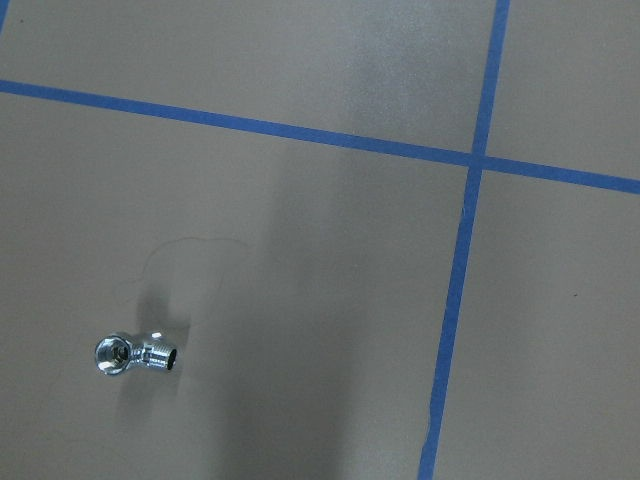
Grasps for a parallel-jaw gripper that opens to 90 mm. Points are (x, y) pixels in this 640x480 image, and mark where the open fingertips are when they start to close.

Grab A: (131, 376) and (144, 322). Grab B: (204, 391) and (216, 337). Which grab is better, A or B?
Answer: A

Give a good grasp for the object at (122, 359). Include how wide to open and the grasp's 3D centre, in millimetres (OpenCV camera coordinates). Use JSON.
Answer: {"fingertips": [[130, 385], [159, 322]], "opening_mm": 46, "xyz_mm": [-119, 79, 313]}

